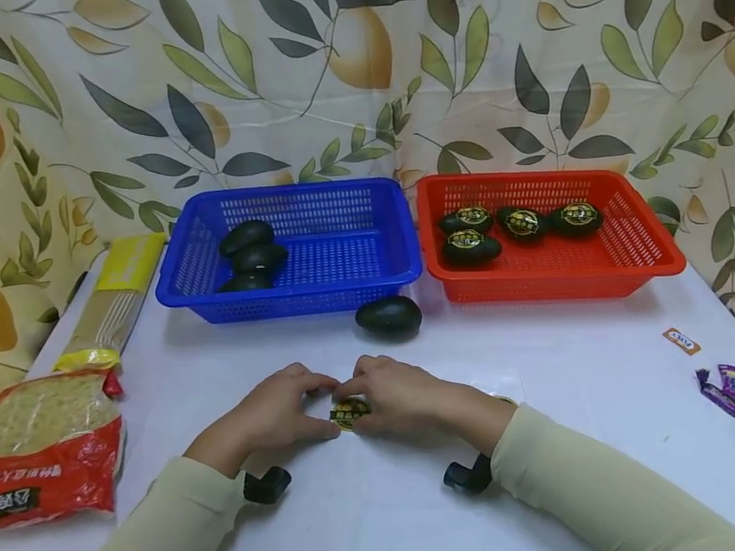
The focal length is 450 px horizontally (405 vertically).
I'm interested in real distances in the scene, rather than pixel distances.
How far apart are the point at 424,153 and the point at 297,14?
0.285m

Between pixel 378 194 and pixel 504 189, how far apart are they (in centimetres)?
21.9

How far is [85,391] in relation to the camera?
55.1cm

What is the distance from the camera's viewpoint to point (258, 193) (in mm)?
775

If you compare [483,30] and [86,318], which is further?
[86,318]

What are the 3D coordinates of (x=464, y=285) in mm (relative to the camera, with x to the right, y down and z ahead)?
(137, 16, 631)

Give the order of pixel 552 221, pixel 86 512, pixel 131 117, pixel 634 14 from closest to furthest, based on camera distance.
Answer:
pixel 86 512, pixel 634 14, pixel 131 117, pixel 552 221

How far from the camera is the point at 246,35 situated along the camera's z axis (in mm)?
565

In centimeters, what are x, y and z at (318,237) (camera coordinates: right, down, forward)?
(-8.4, -7.4, 78.9)

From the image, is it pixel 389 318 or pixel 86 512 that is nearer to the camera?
pixel 86 512

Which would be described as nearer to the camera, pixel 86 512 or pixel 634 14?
pixel 86 512

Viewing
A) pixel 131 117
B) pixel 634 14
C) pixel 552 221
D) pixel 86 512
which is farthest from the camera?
pixel 552 221

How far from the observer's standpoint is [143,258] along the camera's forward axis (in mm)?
759

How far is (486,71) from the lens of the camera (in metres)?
0.617

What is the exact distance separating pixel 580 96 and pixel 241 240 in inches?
22.57

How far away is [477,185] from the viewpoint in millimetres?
761

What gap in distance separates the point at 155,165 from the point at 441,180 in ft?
1.478

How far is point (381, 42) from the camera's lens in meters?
0.591

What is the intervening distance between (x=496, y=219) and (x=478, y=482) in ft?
1.550

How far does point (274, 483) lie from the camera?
47.7cm

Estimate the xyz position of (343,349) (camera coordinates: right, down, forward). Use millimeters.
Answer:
(-32, 115, 642)

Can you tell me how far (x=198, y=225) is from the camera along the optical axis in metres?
0.734

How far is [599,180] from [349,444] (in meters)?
0.608
